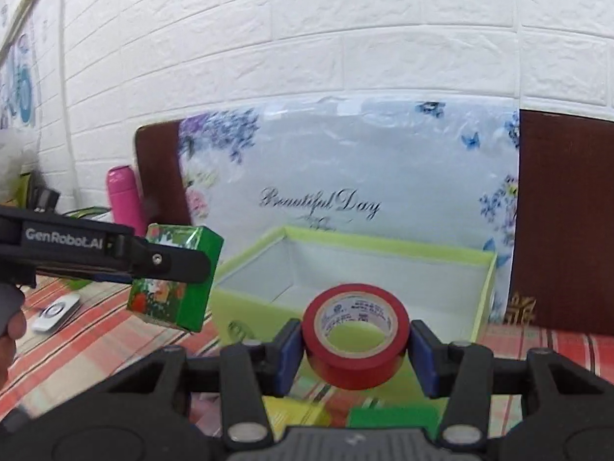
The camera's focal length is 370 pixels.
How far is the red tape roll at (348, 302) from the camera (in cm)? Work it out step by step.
True span ≈ 3.6 cm
Edge pixels: (303, 337), (407, 337)
Span in the image = 407 - 303 = 104 px
Depth = focal length · true span / span in the image = 370 · 3.6 / 104 = 12.8 cm
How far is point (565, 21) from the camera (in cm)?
28.3
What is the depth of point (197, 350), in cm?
39.0
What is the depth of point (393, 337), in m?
0.121
